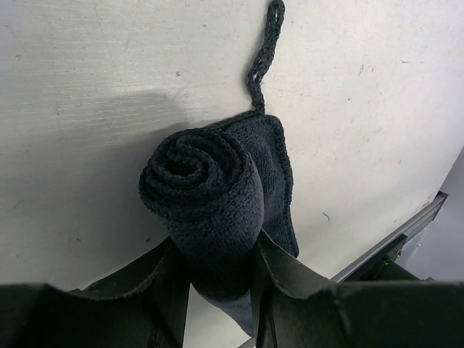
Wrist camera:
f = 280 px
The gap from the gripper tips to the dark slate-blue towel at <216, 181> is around 5.5 cm.
